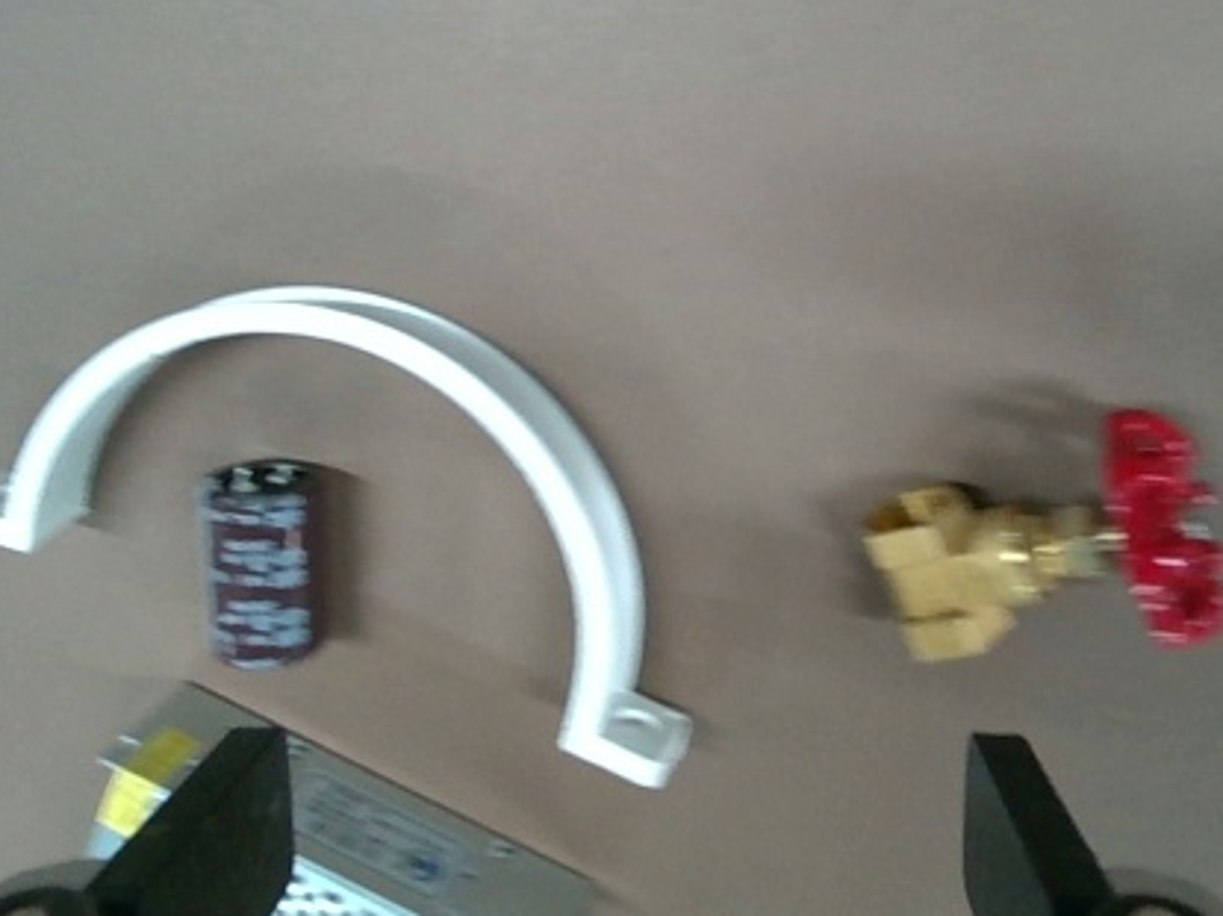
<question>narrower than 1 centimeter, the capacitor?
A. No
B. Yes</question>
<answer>A</answer>
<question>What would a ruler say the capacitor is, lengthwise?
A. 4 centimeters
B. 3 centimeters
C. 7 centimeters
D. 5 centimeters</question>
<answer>D</answer>
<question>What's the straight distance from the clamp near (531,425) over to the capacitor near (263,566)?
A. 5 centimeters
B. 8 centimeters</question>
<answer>B</answer>
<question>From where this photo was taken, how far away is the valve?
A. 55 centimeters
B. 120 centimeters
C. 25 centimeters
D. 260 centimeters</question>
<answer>C</answer>
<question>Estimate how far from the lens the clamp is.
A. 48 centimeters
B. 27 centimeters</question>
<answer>B</answer>
